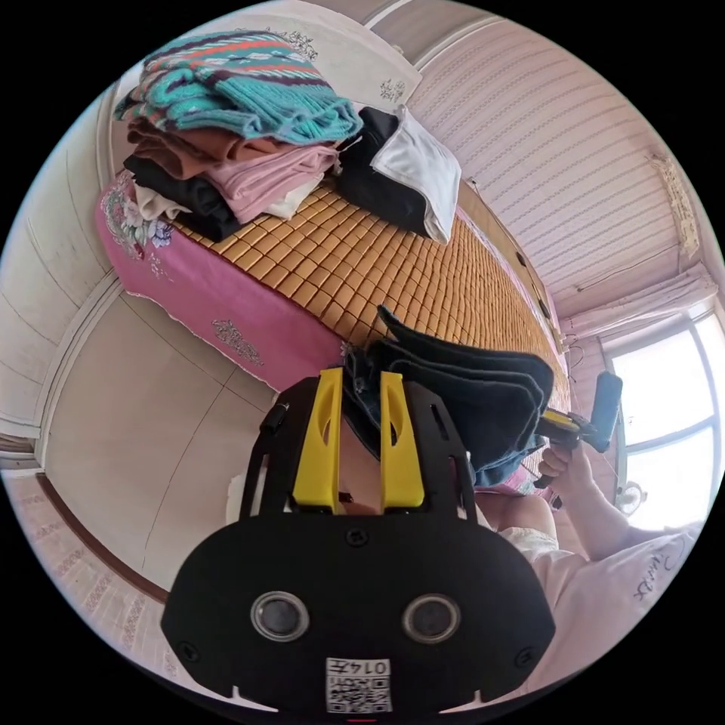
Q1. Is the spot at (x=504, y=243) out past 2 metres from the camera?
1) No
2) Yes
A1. 1)

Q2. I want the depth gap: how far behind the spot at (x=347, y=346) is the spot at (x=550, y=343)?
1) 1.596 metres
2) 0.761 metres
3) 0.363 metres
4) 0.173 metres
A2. 2)

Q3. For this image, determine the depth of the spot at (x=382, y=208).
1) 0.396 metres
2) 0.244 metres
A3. 1)

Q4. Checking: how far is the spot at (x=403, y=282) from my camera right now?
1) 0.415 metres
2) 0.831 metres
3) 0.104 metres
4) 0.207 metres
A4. 1)

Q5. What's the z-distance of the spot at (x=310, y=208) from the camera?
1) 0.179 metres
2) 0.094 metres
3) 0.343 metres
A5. 3)

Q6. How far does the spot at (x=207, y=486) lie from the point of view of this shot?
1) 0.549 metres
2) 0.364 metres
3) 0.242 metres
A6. 1)

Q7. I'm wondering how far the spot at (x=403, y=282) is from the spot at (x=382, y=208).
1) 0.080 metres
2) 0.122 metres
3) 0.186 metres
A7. 3)

